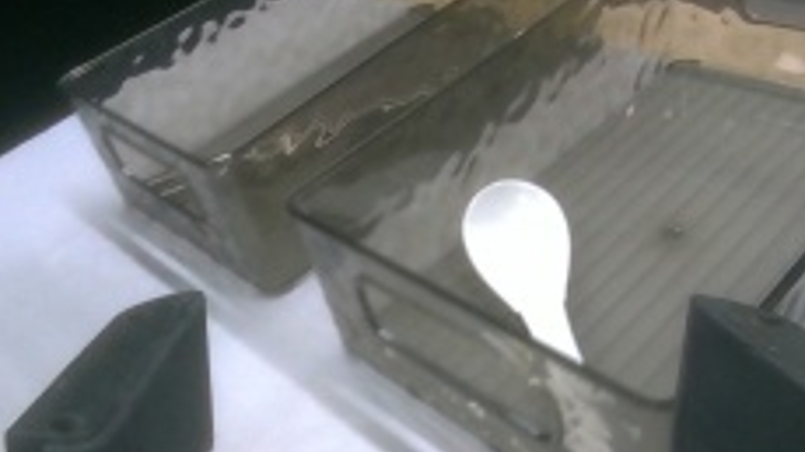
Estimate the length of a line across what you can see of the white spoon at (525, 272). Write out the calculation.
True size ~ 3.5 cm
Edge pixels: (480, 276), (568, 269)
Apparent size = sqrt((568 - 480)**2 + (276 - 269)**2) = 88 px
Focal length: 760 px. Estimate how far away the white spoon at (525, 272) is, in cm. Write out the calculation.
Depth = focal length * true size / apparent size = 760 * 3.5 / 88 = 30.2 cm
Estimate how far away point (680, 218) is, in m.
0.33
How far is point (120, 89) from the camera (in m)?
0.41
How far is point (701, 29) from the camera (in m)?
0.40
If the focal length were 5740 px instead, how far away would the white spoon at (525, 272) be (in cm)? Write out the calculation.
Depth = focal length * true size / apparent size = 5740 * 3.5 / 88 = 228.3 cm
